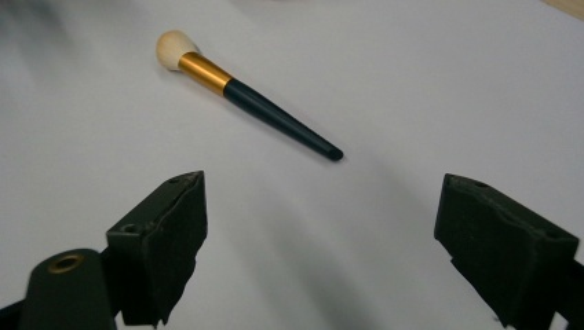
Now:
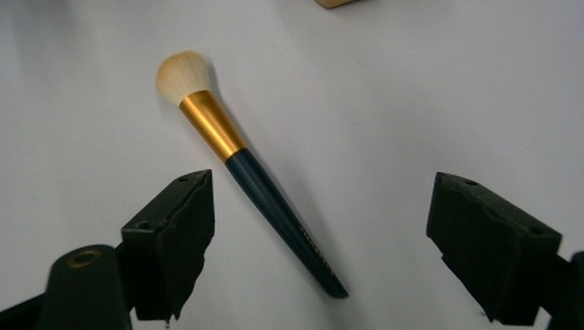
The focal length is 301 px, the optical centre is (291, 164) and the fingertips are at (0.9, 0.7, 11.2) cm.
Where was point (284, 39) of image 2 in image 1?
[244, 19]
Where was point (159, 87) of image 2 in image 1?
[159, 53]
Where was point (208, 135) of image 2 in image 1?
[205, 77]
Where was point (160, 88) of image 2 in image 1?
[161, 53]
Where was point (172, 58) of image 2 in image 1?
[165, 33]
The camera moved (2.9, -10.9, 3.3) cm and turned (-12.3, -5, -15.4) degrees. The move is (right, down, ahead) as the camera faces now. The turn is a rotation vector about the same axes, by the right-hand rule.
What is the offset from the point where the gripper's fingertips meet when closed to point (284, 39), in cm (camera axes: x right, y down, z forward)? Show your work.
Match in image 1: (244, 19)
Lens distortion: small
With the camera's turn undone = (244, 19) rotated by (12.3, 5, 15.4) degrees = (321, -75)
Parallax in y = -75 − 39 = -114 px
Pixels from centre = -75 − 164 = -239 px
Depth = (focal length × move down − pixels from centre × move ahead) / parallax = (301 × (-10.9) − (-239) × 3.3) / (-114) = (-3280.9 − (-788.7)) / (-114) = -2492.2 / (-114) = 21.9 cm
Right of the camera = (x − centre x) × depth / focal length = (284 − 291) × 21.9 / 301 = -0.5 cm
Down from the camera = (y − centre y) × depth / focal length = (39 − 164) × 21.9 / 301 = -9.1 cm
From the fingertips = (right, down, depth) − fingertips = (-0.5, -9.1, 21.9) − (0.9, 0.7, 11.2) = (-1.4, -9.8, 10.7) cm
Between the fingers? no
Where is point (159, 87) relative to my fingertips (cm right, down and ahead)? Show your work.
Match in image 1: (159, 53)
Lens distortion: small
With the camera's turn undone = (159, 53) rotated by (12.3, 5, 15.4) degrees = (221, -54)
Parallax in y = -54 − 87 = -141 px
Pixels from centre = -54 − 164 = -218 px
Depth = (focal length × move down − pixels from centre × move ahead) / parallax = (301 × (-10.9) − (-218) × 3.3) / (-141) = (-3280.9 − (-719.4)) / (-141) = -2561.5 / (-141) = 18.2 cm
Right of the camera = (x − centre x) × depth / focal length = (159 − 291) × 18.2 / 301 = -8.0 cm
Down from the camera = (y − centre y) × depth / focal length = (87 − 164) × 18.2 / 301 = -4.7 cm
From the fingertips = (right, down, depth) − fingertips = (-8.0, -4.7, 18.2) − (0.9, 0.7, 11.2) = (-8.9, -5.4, 7.0) cm
Between the fingers? no
